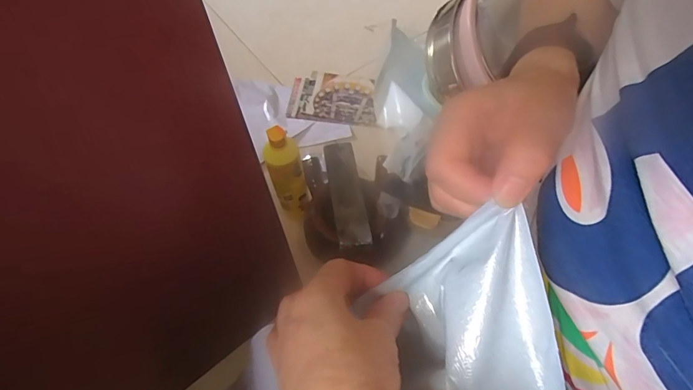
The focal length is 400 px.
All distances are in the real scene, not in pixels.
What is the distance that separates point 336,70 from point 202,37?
62.0 cm

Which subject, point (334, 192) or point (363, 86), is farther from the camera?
point (363, 86)

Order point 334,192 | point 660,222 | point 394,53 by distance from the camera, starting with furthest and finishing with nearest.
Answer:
point 394,53
point 334,192
point 660,222

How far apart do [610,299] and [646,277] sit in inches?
0.90

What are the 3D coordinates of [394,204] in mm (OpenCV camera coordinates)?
(77, 16, 649)

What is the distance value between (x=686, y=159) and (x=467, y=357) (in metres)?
0.133

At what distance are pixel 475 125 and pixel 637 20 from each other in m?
0.092

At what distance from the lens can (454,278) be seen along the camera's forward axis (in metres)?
0.215

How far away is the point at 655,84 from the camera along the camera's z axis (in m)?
0.182

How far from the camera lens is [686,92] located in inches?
6.63

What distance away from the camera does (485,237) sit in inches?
8.33

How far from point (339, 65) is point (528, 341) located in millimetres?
917

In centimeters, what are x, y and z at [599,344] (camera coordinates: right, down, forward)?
(13.9, 8.3, 22.1)

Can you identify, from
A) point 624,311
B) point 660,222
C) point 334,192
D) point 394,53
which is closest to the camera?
point 660,222

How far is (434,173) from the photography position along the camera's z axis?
20.7 cm

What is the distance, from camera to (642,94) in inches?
7.42

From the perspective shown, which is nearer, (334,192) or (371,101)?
(334,192)

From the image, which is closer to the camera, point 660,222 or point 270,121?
point 660,222

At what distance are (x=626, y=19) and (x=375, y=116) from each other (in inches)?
28.51

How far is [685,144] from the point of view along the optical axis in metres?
0.170

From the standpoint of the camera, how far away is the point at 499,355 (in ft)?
0.675

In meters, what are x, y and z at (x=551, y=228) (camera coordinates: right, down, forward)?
(0.121, 0.020, 0.237)

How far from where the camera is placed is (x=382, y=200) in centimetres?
64.4
